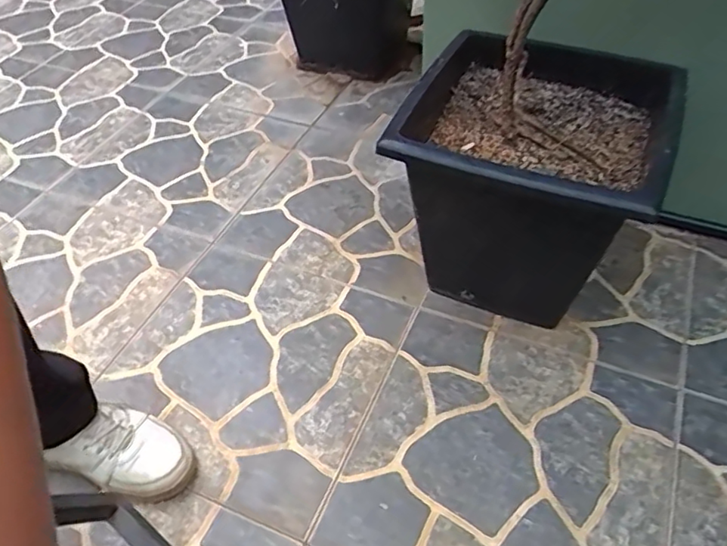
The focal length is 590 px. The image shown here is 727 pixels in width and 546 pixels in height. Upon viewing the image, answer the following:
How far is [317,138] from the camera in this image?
1268 mm

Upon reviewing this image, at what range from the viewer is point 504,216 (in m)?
0.723

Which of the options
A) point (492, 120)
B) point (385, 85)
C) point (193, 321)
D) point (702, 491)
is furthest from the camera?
point (385, 85)

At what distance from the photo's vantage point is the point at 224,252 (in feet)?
3.465

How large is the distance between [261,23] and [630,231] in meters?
1.140

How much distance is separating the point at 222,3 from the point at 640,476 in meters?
1.698

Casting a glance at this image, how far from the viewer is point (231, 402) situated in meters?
0.846

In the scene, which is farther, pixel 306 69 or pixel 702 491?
pixel 306 69

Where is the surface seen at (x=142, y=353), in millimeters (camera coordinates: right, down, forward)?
(-345, 126, 916)

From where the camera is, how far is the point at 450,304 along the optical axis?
96.2 centimetres

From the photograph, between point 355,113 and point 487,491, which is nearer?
point 487,491

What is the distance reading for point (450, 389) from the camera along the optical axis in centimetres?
85.2

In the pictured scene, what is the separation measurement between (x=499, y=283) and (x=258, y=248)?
442 mm

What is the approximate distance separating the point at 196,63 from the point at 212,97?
176 millimetres

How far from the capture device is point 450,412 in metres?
0.823

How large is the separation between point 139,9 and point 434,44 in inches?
46.71

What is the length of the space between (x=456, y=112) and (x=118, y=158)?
75.2 cm

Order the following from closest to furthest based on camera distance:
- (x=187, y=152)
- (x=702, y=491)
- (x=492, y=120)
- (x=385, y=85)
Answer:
1. (x=702, y=491)
2. (x=492, y=120)
3. (x=187, y=152)
4. (x=385, y=85)

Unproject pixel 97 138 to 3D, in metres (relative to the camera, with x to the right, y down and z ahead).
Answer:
(-0.593, -0.300, 1.306)

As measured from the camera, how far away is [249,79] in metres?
1.463

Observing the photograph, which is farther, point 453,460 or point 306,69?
point 306,69

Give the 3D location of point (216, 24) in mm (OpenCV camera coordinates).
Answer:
(-420, -709, 1674)

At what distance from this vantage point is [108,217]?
44.26 inches
